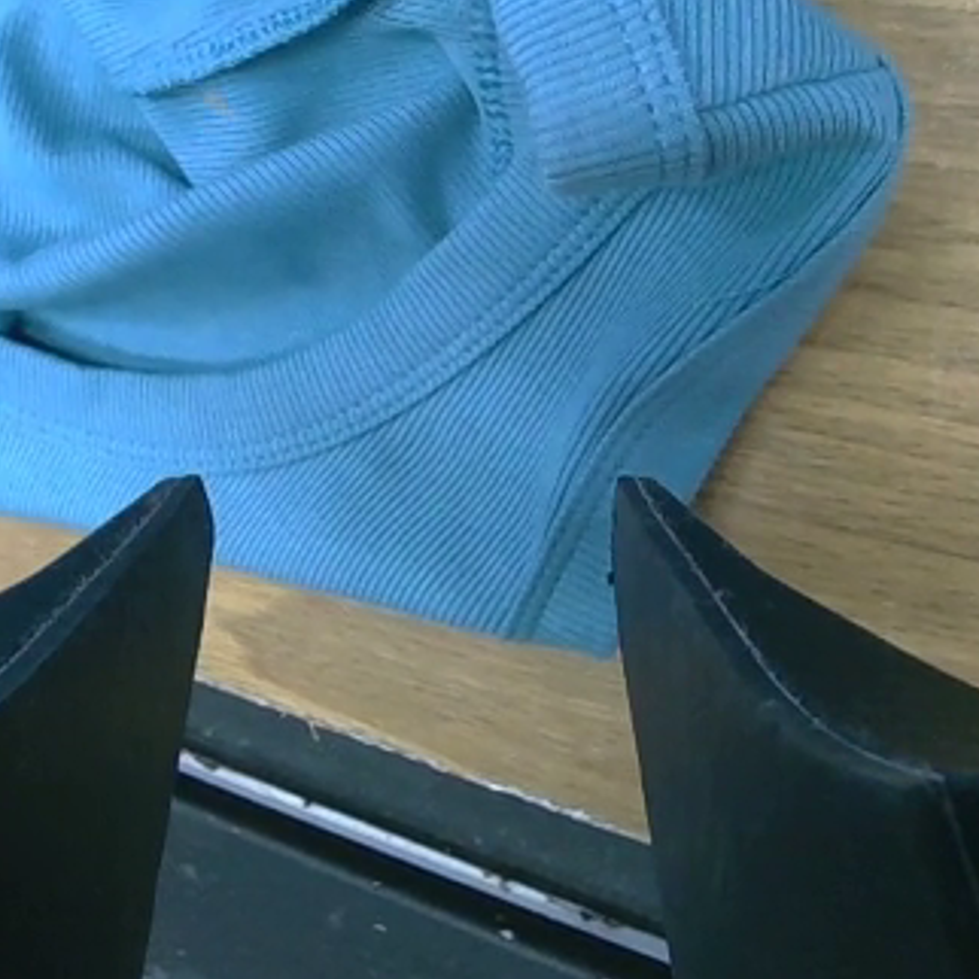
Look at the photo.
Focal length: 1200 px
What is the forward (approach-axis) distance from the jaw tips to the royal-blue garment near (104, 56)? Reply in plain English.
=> The forward offset of the royal-blue garment from the gripper's fingertips along the gripper's pointing direction is 9.2 cm.
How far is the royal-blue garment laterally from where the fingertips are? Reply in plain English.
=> The lateral shift required before the jaws line up with the royal-blue garment is 5.4 cm to the left.
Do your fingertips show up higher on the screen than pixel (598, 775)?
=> Yes.
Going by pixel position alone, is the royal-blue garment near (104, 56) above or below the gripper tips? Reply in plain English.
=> In the photo, the royal-blue garment near (104, 56) is above the gripper tips.
